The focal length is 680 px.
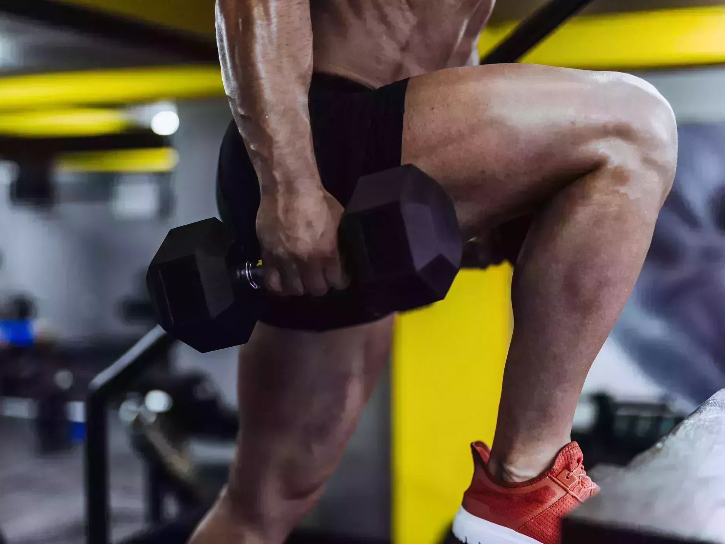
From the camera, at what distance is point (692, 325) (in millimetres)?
3995

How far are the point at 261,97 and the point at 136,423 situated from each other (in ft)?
9.77

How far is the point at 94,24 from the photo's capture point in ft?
5.45

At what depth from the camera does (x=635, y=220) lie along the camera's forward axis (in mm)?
567

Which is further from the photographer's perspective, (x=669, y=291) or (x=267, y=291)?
(x=669, y=291)

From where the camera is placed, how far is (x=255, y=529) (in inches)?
38.5

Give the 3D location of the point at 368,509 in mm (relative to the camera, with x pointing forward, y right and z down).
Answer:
(3648, 33, 1284)

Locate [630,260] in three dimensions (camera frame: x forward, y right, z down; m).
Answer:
(0.58, 0.23, -0.01)

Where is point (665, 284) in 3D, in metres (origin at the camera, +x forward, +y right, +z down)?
(4.03, 1.79, 0.07)

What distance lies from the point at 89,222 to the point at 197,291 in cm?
835

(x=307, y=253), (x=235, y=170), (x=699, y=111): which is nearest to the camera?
(x=307, y=253)

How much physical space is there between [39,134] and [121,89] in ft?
9.16

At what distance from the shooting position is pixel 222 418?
3.74 m

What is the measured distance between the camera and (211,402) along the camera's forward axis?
375cm

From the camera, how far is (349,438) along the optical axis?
1.02m

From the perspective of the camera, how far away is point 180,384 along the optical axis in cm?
376

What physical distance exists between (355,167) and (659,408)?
355 cm

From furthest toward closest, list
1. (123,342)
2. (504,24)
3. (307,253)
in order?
1. (123,342)
2. (504,24)
3. (307,253)

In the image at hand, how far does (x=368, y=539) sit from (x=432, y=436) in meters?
1.20

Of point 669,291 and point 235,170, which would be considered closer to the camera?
point 235,170

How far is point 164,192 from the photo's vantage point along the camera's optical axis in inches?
309

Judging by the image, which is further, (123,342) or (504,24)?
(123,342)

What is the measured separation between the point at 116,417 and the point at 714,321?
16.7 feet
